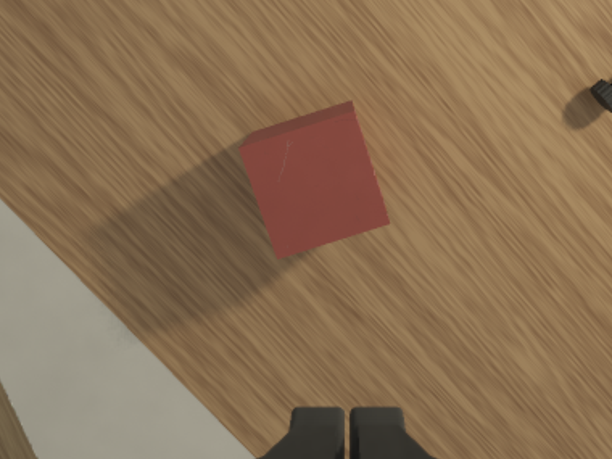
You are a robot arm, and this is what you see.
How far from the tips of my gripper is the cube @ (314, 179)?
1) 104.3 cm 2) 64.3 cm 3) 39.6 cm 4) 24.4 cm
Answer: 4
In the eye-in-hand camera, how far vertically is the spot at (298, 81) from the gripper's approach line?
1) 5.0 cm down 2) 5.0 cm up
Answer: 2
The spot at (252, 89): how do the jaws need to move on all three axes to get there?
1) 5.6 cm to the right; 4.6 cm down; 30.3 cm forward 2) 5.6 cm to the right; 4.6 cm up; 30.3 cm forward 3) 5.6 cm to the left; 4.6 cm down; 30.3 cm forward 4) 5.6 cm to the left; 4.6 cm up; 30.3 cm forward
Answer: 4
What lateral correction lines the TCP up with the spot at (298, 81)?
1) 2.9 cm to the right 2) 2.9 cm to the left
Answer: 2
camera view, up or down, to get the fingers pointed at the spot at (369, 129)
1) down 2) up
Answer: 2
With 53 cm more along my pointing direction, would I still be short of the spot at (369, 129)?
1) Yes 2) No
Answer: 2
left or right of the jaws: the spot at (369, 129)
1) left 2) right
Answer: 2
